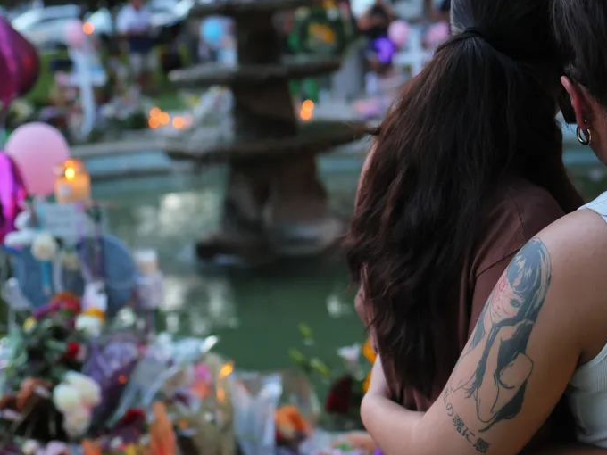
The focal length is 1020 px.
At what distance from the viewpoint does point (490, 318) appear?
1.29 meters

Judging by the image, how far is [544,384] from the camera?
1.26 meters

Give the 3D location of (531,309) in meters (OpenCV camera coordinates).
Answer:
(0.28, 0.10, 1.23)

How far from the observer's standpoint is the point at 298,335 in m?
5.96

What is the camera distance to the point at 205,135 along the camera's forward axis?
7.67m

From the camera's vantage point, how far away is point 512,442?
4.29ft

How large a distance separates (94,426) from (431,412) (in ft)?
6.19

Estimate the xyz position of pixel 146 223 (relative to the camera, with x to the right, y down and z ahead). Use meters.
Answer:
(-1.44, -0.04, 9.50)

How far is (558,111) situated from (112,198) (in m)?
9.99

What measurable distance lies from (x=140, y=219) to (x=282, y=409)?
6395 millimetres

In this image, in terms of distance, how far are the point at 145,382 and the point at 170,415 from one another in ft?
0.42

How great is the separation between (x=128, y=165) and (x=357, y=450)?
31.2 ft

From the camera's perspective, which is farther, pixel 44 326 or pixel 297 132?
pixel 297 132

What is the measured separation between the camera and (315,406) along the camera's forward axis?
380 centimetres

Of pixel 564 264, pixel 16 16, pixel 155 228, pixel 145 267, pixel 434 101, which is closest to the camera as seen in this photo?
pixel 564 264

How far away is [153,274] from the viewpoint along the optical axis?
4.82 meters

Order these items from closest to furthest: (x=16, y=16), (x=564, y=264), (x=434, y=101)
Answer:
(x=564, y=264) < (x=434, y=101) < (x=16, y=16)

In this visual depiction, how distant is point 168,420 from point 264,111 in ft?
15.9

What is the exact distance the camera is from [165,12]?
2496 centimetres

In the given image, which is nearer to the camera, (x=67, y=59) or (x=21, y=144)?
(x=21, y=144)

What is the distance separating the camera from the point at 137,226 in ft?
30.9

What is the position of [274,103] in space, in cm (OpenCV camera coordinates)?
(-21, -92, 759)

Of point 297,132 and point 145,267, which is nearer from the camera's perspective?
point 145,267
